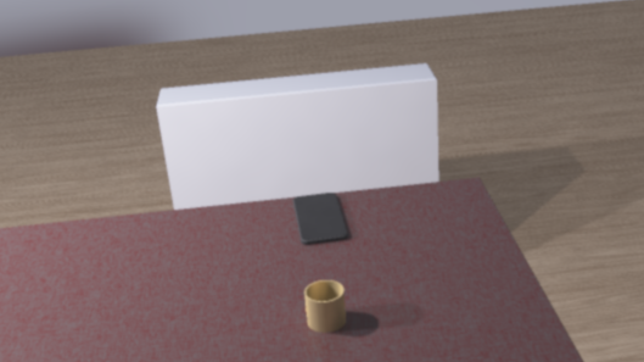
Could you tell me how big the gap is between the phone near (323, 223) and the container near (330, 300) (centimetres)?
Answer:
16.7 centimetres
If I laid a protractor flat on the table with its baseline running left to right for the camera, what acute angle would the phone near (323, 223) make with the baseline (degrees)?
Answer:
83°
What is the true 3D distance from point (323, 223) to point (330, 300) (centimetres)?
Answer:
26.1 centimetres
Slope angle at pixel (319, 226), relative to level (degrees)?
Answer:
0°
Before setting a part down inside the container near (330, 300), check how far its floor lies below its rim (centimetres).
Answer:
3.9 centimetres
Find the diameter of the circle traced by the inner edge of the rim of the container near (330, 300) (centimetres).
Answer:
4.5 centimetres
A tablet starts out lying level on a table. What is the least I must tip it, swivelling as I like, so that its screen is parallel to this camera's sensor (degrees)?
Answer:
64°
